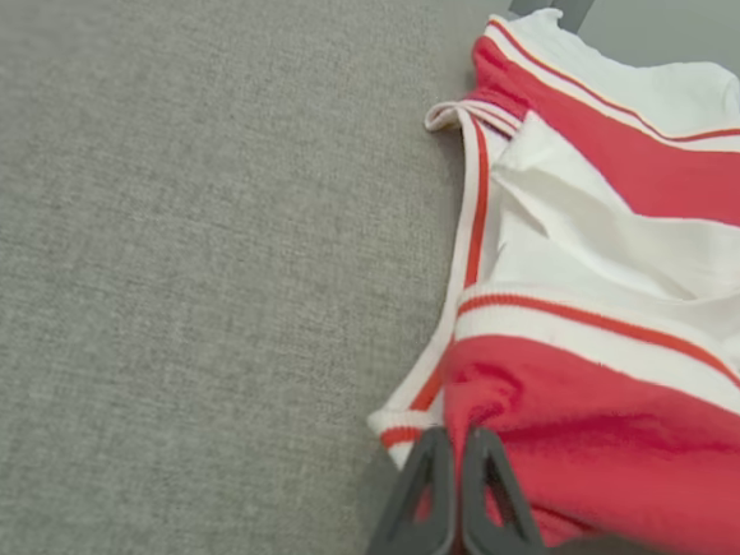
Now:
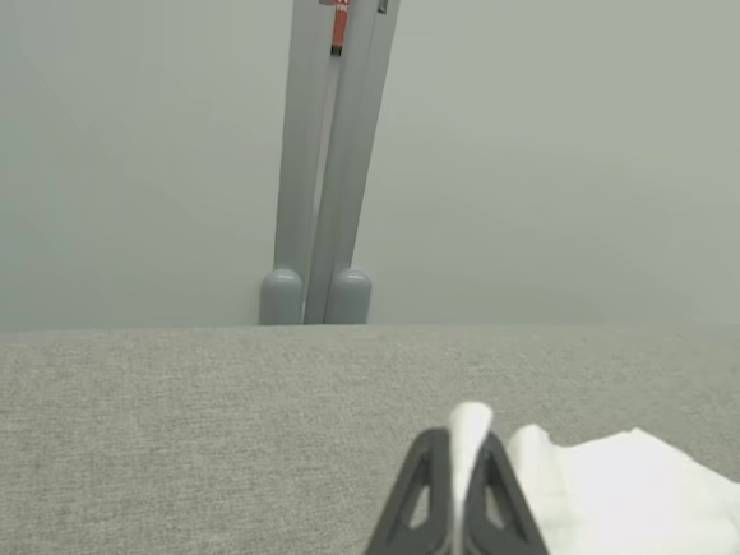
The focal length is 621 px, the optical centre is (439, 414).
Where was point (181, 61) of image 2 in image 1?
out of view
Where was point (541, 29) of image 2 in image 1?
out of view
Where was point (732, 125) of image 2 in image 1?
out of view
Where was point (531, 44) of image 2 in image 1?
out of view
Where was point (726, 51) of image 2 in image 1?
out of view
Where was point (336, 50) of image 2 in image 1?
out of view
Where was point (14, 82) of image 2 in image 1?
out of view
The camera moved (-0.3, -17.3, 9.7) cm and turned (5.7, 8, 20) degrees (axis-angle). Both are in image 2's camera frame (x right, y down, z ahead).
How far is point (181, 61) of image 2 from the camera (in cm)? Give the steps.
Same point in image 1: out of view, so can't triangulate
Depth by eye ~ 45.9 cm
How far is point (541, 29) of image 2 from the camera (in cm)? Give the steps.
Same point in image 1: out of view, so can't triangulate
Depth by eye ~ 53.9 cm
